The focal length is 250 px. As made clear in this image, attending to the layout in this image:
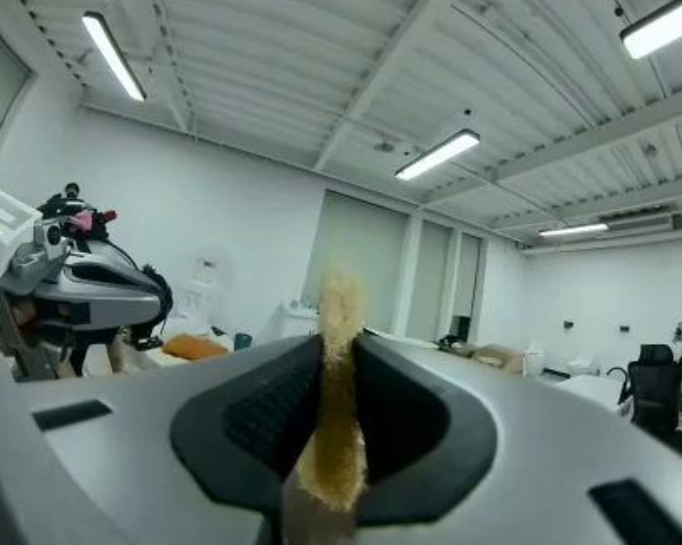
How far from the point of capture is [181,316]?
2748 mm

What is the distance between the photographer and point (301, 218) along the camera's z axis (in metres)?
3.53

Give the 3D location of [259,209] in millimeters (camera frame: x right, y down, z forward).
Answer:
(-1129, -835, 3322)

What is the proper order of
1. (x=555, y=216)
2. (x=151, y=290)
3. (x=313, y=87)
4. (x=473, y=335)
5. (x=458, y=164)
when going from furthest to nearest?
(x=473, y=335) → (x=555, y=216) → (x=458, y=164) → (x=313, y=87) → (x=151, y=290)

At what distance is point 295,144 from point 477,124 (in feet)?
7.48

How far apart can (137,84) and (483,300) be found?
6.10 meters

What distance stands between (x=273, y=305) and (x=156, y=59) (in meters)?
3.11

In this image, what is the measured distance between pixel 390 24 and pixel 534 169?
2075mm

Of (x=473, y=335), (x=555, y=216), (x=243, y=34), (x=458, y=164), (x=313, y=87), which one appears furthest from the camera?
(x=473, y=335)

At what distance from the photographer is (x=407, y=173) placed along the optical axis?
8.515 ft

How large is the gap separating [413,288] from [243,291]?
2.70m

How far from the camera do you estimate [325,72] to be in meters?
1.65

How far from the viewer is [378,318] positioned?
13.520ft

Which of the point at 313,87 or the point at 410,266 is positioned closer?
the point at 313,87

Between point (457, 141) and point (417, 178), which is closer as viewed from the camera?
point (457, 141)

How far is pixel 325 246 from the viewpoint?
3.74m

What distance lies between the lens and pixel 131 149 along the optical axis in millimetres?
2612

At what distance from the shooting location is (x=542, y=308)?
454.0 cm

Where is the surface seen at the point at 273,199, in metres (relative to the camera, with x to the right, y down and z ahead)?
(-0.961, -0.994, 3.372)

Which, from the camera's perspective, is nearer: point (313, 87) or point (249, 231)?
point (313, 87)

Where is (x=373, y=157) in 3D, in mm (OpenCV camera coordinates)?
(429, -1485, 3039)

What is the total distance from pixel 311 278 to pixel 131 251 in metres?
2.49

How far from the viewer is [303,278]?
359.4 cm
